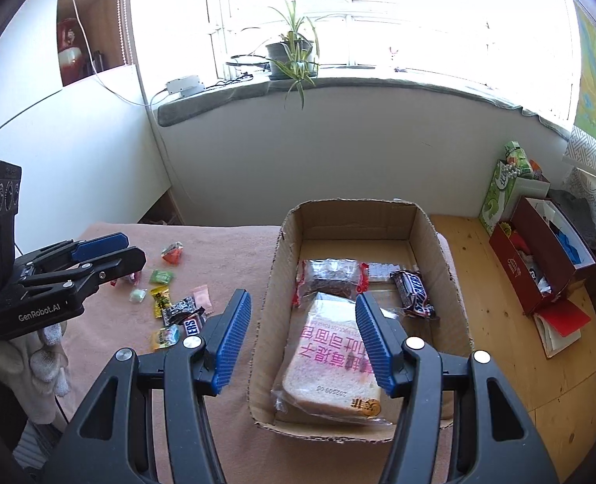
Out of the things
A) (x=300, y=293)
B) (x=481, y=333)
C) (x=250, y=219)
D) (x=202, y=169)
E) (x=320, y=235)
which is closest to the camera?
(x=300, y=293)

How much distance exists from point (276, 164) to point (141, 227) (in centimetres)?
44.4

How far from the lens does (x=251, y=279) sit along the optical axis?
0.307 metres

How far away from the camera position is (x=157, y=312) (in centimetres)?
27.5

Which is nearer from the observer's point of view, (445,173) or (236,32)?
(445,173)

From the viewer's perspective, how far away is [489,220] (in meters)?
0.634

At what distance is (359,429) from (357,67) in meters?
1.428

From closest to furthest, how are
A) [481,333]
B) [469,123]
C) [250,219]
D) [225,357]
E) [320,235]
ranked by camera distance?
[225,357] < [320,235] < [481,333] < [469,123] < [250,219]

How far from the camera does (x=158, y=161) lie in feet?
2.514

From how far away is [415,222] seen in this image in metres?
0.290

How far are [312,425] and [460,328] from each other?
0.151 m

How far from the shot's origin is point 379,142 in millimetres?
619

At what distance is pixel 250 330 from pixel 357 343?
0.123 metres

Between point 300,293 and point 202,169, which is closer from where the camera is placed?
point 300,293

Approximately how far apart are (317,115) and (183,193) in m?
0.590

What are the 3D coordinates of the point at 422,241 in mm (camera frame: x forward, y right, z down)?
(268, 153, 0)

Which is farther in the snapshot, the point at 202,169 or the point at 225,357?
the point at 202,169

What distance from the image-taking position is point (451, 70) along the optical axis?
0.897 m

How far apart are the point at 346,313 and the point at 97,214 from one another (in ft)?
2.368

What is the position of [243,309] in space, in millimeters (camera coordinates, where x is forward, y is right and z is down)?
(105, -25, 31)

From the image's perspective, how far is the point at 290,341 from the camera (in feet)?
0.764

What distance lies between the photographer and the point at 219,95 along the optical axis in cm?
59.1

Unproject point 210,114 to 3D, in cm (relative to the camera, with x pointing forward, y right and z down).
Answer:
(63.3, -26.9, -38.9)
